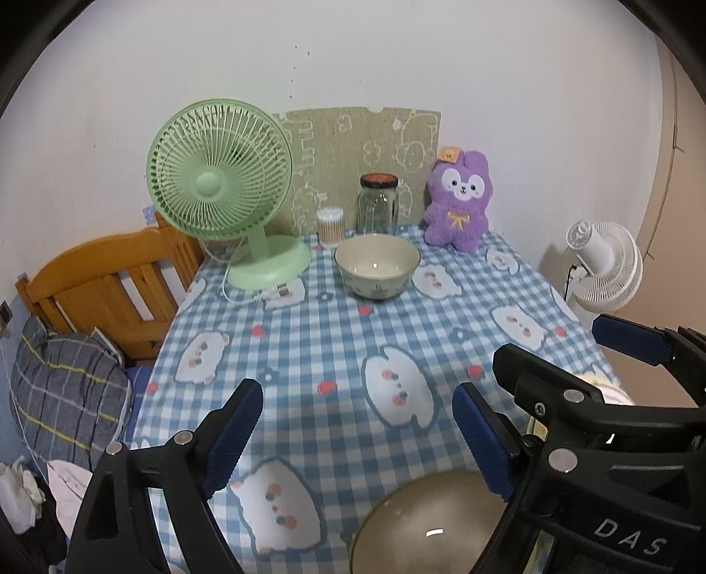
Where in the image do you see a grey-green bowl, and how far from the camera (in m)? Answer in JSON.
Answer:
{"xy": [424, 526], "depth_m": 0.133}

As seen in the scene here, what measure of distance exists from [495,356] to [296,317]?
0.329 meters

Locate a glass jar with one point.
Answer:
(378, 203)

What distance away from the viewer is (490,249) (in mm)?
521

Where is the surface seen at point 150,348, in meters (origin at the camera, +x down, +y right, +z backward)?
(0.132, -0.682, -0.705)

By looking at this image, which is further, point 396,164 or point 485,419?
point 396,164

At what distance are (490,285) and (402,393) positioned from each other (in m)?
0.276

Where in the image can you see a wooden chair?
(110,283)

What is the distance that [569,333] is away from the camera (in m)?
0.347

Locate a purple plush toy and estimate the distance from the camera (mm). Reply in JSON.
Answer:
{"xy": [459, 201], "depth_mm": 476}

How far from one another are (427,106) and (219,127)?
41.4cm

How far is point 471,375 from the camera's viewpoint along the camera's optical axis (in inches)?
12.22

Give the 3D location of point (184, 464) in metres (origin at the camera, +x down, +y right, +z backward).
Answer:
(0.046, -0.050, -0.058)

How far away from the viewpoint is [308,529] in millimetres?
186

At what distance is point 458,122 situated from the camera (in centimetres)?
45.3

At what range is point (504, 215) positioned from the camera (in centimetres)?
61.8

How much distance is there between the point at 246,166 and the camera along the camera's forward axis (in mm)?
277

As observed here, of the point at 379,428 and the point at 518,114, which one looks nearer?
the point at 379,428

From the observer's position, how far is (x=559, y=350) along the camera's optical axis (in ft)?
1.058

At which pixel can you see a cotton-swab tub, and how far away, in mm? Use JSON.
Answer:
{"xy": [331, 226], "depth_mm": 505}

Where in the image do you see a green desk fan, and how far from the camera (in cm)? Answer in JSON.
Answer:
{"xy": [221, 194], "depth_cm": 29.3}

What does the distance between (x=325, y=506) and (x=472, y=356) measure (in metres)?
0.254
